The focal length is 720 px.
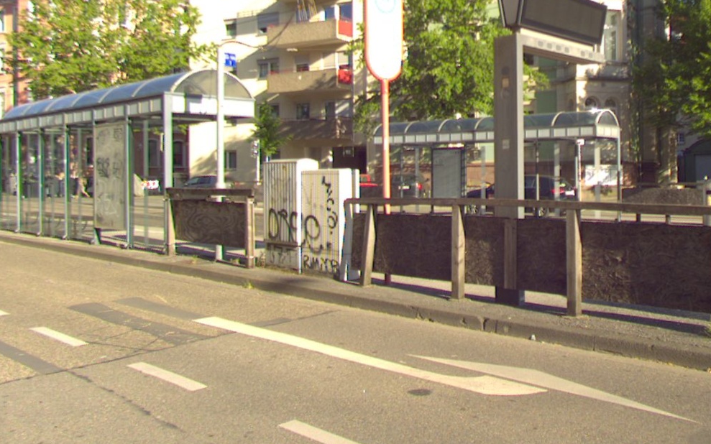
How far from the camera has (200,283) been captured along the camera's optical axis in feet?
32.5

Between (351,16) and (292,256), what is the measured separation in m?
33.7

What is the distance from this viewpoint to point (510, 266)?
6894 mm

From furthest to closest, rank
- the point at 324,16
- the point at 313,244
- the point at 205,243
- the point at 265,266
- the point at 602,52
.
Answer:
the point at 324,16, the point at 205,243, the point at 265,266, the point at 313,244, the point at 602,52

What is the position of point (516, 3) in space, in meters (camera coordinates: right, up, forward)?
(1.61, 2.12, 6.89)

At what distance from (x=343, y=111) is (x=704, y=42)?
2056 cm

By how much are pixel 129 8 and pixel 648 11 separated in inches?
1301

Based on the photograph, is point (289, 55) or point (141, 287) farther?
point (289, 55)

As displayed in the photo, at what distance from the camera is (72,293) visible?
372 inches

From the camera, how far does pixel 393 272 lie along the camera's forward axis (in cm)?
819

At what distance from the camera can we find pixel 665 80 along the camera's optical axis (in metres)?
29.1

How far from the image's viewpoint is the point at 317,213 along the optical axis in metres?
9.17

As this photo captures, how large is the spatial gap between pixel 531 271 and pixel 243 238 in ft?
15.7

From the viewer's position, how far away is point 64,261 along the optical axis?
42.8 feet

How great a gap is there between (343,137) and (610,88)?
15345mm

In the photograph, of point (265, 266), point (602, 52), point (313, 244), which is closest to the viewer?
point (602, 52)

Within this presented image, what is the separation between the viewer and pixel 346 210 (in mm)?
8875

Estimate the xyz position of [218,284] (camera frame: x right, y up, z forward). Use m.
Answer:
(-1.73, -0.77, 9.78)

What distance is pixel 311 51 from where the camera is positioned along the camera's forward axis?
4309 cm

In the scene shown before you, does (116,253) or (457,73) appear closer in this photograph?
(116,253)

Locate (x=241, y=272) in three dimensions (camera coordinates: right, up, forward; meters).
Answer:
(-1.45, -0.63, 9.79)

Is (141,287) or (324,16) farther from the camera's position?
(324,16)

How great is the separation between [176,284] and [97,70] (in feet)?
116
